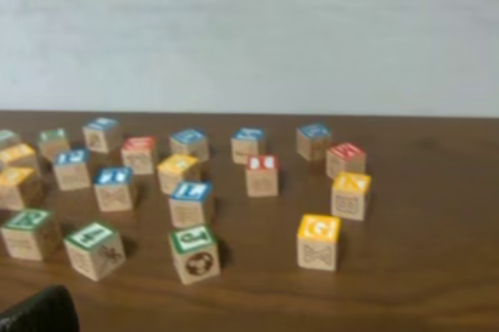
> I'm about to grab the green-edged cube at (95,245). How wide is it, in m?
Approximately 0.04m.
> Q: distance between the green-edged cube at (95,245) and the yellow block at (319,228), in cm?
Approximately 17cm.
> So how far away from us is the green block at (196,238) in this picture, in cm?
Approximately 35cm.
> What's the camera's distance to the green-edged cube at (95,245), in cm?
Approximately 35cm.
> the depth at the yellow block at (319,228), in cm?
Approximately 36cm.
